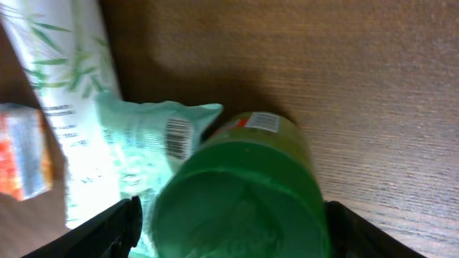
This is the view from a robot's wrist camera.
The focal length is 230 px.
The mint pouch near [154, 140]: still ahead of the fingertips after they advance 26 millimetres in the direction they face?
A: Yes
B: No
A

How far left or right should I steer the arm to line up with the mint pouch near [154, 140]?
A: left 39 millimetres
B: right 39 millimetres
A

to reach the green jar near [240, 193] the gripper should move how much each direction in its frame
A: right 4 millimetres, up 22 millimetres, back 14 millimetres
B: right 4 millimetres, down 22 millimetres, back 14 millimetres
A

